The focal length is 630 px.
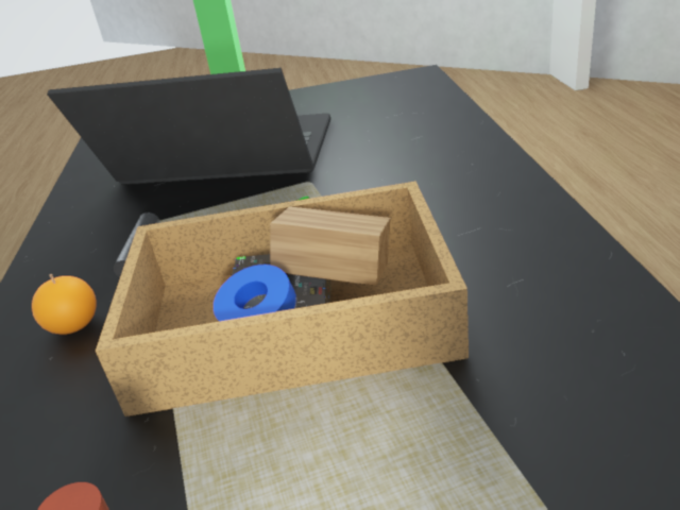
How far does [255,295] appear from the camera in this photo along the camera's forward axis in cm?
58.1

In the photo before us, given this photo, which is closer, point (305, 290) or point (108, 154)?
point (305, 290)

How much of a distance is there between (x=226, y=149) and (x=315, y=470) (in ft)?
1.72

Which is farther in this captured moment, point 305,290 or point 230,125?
point 230,125

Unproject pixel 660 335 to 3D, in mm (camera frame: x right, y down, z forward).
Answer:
(275, 69, 539)

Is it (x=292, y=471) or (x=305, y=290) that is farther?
(x=305, y=290)

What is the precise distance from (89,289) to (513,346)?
42.3 cm

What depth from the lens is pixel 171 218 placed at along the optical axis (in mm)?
836

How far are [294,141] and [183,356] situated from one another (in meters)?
0.42

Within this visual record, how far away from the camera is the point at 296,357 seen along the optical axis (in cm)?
52.3

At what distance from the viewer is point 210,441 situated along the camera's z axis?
1.647 ft

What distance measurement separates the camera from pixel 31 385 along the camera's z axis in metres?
0.59

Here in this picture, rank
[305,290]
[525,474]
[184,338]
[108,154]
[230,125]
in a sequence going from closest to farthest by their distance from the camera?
[525,474], [184,338], [305,290], [230,125], [108,154]

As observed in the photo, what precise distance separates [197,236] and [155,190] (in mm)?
288

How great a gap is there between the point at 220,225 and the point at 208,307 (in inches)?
3.42

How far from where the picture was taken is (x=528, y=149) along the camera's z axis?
2.49m

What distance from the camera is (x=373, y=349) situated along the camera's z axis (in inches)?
20.73

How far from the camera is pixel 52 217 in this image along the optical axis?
0.89 meters

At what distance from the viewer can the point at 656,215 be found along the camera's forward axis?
1.98m

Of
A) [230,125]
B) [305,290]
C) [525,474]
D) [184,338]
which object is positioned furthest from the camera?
[230,125]

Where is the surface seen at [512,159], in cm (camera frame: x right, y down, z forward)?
(23.5, -13.0, 85.4)

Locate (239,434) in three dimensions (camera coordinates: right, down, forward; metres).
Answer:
(-0.081, 0.144, 0.505)

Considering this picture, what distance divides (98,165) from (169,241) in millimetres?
444
